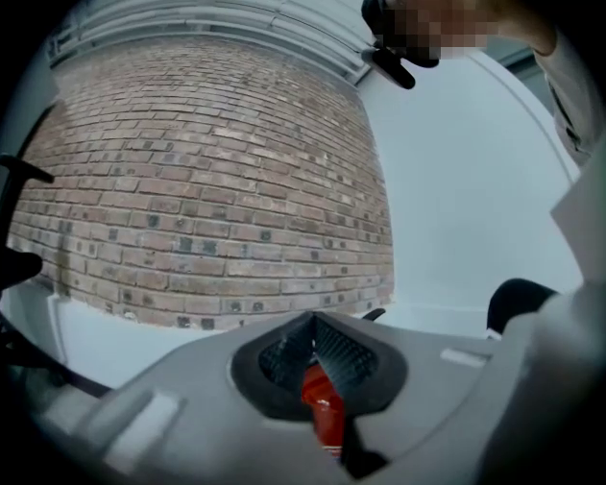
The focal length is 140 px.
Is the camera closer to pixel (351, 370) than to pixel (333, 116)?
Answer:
Yes.
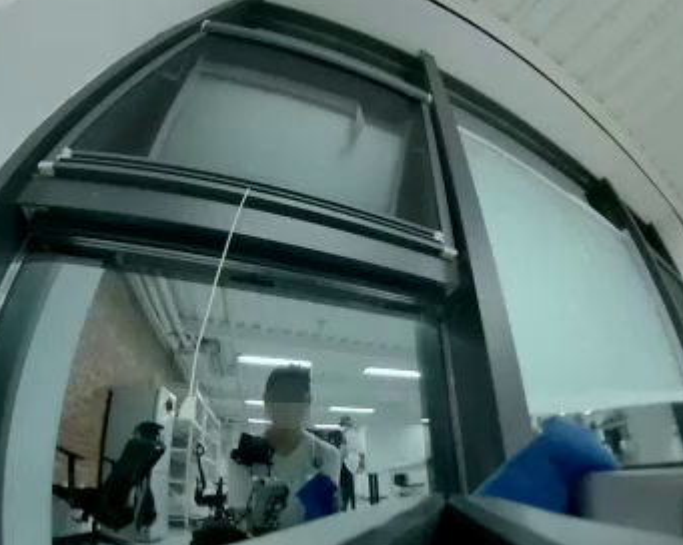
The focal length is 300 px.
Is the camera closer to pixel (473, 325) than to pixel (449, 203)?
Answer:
Yes.
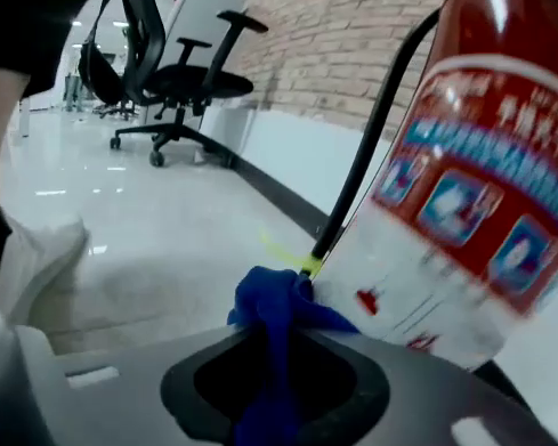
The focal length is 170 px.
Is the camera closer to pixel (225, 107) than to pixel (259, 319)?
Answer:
No.
